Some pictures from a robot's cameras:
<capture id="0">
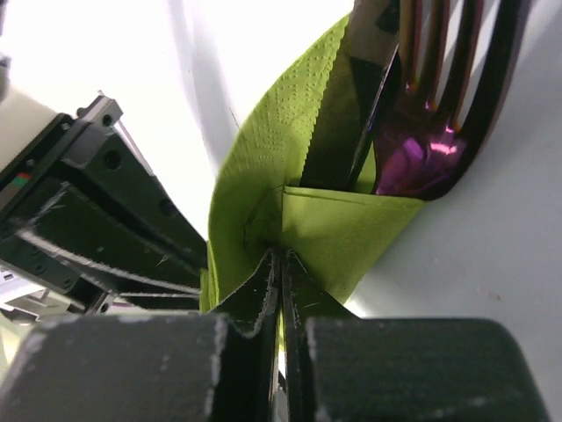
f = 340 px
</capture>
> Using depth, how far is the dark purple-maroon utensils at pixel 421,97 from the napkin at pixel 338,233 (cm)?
5.2 cm.
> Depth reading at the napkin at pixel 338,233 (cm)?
11.1 cm.
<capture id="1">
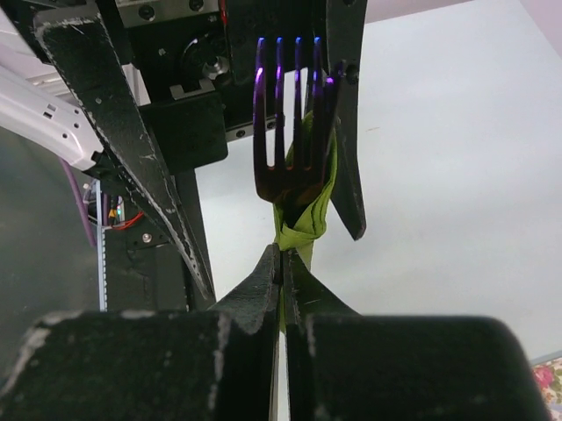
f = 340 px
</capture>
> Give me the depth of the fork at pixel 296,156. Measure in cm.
12.0 cm.
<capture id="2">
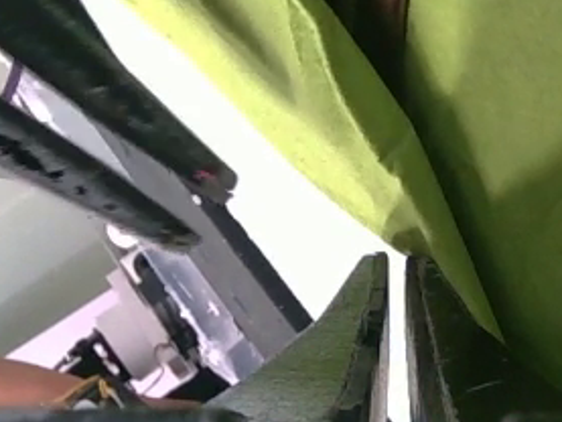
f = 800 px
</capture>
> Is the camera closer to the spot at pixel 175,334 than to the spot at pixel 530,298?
No.
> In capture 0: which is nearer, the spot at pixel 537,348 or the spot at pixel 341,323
The spot at pixel 341,323.
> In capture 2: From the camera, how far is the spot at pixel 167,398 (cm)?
102.4 cm.
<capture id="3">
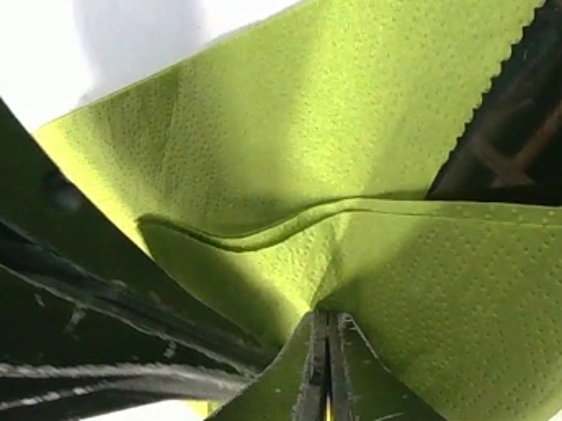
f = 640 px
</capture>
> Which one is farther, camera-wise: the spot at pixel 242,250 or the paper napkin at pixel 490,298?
The spot at pixel 242,250.
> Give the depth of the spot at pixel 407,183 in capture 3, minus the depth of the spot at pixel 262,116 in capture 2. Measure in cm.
-2.5 cm.
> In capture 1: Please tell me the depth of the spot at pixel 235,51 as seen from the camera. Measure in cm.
16.1 cm.
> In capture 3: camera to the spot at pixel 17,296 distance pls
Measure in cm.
11.7 cm.
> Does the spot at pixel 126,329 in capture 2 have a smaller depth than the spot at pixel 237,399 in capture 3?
No.
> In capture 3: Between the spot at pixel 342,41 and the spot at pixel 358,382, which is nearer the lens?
The spot at pixel 358,382.
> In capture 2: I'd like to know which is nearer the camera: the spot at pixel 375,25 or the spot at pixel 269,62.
The spot at pixel 375,25.
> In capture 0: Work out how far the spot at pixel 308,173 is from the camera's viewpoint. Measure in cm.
11.3 cm.
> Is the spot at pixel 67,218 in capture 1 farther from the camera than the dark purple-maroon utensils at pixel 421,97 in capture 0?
Yes.
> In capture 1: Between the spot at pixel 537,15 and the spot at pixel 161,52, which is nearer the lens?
The spot at pixel 161,52.
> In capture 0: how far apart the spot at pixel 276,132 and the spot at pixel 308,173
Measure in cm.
1.7 cm.
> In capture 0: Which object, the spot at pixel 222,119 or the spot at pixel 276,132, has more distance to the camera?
The spot at pixel 222,119.
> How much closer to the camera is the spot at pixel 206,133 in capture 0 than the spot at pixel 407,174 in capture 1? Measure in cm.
35.3 cm.
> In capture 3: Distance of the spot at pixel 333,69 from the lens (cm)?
13.2 cm.
